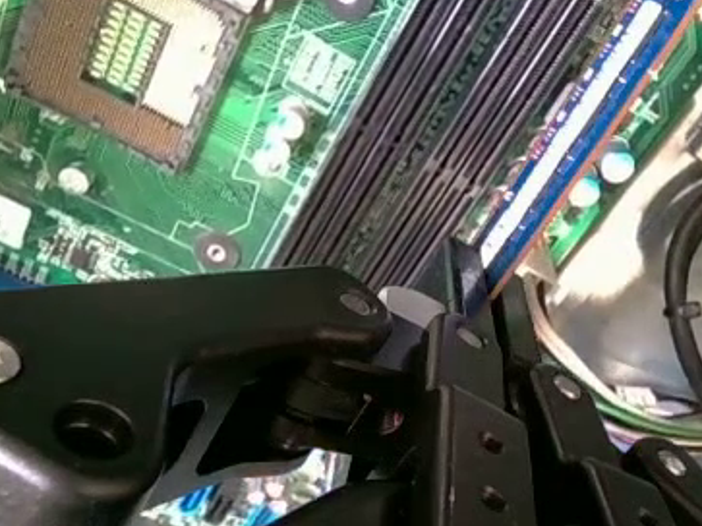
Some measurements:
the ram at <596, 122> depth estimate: 13.7 cm.
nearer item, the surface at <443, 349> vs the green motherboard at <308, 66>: The surface at <443, 349>.
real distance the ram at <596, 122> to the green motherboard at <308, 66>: 7.2 cm.
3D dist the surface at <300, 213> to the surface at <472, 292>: 6.6 cm.
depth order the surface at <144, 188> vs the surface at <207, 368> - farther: The surface at <144, 188>.
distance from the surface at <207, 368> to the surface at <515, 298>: 7.4 cm.
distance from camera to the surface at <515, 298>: 14.5 cm.
